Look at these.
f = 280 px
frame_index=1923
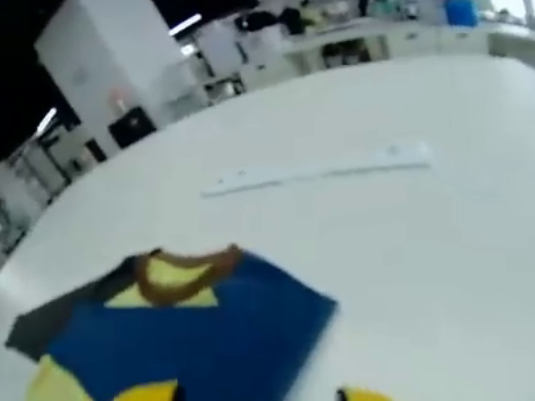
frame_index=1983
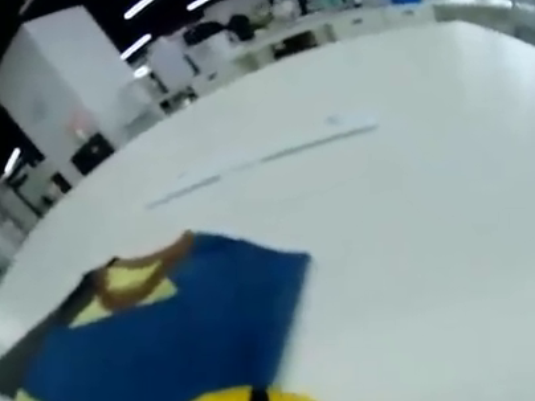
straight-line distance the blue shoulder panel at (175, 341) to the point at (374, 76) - 41.0 centimetres
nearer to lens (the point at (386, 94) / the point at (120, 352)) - the point at (120, 352)
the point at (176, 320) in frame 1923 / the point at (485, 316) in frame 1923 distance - 23.5 centimetres
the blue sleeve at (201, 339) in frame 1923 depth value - 18.5 centimetres
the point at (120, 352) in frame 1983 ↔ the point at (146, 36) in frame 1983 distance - 664.4 centimetres
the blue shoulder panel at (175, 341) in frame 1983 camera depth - 15.1 centimetres
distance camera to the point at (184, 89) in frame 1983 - 215.4 centimetres
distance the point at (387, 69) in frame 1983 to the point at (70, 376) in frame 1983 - 54.8 centimetres
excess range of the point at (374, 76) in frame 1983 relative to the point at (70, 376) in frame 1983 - 20.1 centimetres
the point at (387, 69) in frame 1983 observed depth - 37.0 centimetres
